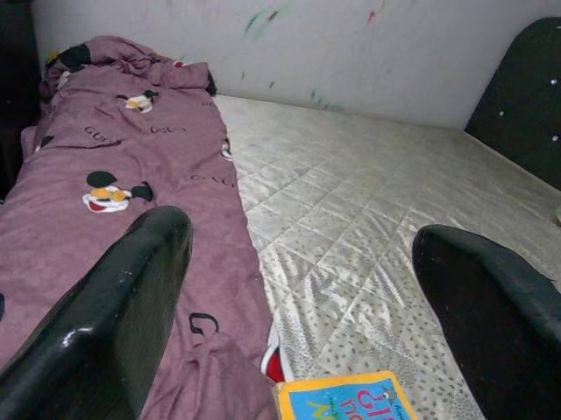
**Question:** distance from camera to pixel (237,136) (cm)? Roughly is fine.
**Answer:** around 105 cm

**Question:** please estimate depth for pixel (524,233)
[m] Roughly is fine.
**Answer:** around 0.98 m

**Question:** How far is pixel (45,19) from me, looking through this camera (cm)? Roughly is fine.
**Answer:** around 106 cm

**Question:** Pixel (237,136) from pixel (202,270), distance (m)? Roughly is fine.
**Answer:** around 0.59 m

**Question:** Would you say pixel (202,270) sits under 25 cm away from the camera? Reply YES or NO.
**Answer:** NO

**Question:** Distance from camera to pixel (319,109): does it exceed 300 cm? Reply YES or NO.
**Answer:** NO

